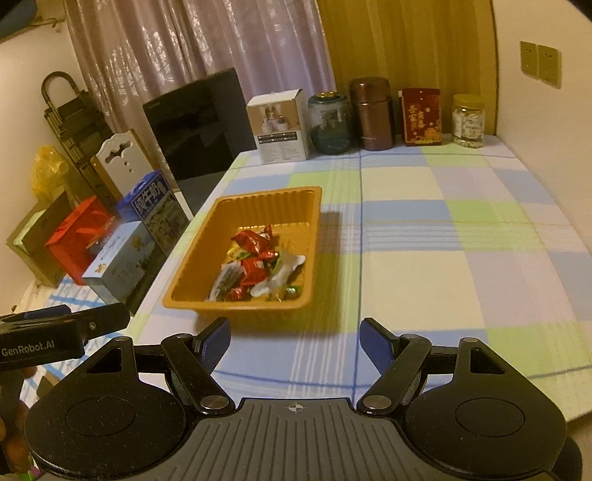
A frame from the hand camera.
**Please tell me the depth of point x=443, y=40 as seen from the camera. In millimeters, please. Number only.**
502

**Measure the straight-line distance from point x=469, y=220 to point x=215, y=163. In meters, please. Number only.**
0.907

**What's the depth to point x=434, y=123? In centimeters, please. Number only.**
61.2

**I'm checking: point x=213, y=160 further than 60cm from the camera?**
yes

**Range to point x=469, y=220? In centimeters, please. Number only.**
43.3

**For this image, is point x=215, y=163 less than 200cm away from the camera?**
yes

